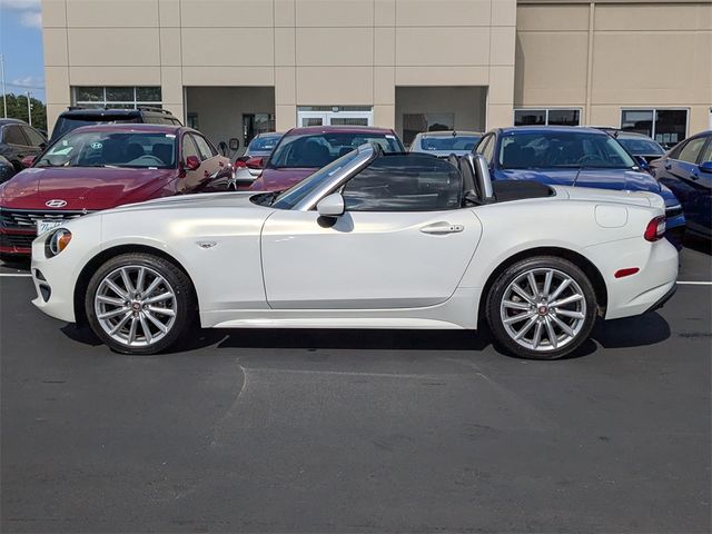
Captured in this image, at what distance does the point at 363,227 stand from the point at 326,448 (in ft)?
5.57

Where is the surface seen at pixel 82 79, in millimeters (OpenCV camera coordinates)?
(-8965, -6153, 25172)

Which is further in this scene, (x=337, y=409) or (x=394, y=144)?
(x=394, y=144)

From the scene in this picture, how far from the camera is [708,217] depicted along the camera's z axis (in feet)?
29.8

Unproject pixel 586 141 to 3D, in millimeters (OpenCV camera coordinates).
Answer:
(2582, -1400, 8578)

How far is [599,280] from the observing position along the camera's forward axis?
5.11m

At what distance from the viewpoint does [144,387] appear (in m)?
4.63

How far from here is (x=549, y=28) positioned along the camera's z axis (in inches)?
1034

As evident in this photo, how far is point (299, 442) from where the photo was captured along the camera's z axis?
386cm

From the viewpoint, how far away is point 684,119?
26.3 metres

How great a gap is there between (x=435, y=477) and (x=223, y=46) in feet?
76.4

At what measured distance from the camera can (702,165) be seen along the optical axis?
917 cm

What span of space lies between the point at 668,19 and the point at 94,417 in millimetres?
26416

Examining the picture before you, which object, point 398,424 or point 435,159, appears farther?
point 435,159

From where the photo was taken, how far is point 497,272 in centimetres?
508

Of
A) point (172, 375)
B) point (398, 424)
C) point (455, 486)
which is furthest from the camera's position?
point (172, 375)

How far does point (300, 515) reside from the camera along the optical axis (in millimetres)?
3143

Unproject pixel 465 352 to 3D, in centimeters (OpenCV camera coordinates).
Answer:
(77, 59, 536)

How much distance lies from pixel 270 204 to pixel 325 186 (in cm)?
51

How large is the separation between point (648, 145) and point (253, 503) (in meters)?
13.4

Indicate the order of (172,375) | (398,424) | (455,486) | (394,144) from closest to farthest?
1. (455,486)
2. (398,424)
3. (172,375)
4. (394,144)

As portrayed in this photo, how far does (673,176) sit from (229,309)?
718cm
